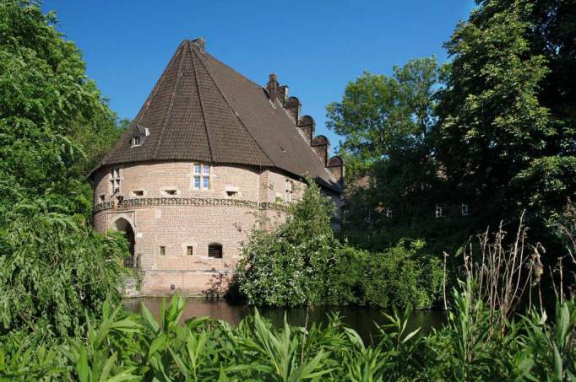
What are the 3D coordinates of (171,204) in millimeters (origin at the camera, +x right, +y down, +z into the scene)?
(-5620, 654, 25250)

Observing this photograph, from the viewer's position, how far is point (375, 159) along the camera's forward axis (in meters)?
35.9

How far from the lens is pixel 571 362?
121 inches

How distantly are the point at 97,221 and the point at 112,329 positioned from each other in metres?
26.1

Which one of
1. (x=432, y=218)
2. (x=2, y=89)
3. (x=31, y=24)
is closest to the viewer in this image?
(x=2, y=89)

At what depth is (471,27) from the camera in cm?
1750

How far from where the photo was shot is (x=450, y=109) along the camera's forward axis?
1812 cm

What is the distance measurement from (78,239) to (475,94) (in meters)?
13.7

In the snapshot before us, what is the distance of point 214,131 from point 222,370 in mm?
24302

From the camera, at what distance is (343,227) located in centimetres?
3281

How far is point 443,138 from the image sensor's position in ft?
55.0

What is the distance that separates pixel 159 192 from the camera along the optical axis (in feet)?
83.5

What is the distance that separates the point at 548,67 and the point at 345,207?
19.7 meters

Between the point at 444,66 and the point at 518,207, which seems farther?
the point at 444,66

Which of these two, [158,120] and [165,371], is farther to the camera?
[158,120]

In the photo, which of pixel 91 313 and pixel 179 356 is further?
pixel 91 313

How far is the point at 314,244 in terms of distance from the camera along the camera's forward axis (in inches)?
831

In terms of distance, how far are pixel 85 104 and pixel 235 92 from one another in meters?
17.2

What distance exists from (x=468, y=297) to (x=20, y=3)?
15.2 metres

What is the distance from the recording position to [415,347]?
14.1ft

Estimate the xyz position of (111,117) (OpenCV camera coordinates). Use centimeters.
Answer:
(-615, -257, 1823)

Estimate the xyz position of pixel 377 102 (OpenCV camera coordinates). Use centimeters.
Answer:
(627, -618, 3638)

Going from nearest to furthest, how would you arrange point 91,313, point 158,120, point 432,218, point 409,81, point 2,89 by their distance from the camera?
point 91,313 < point 2,89 < point 432,218 < point 158,120 < point 409,81
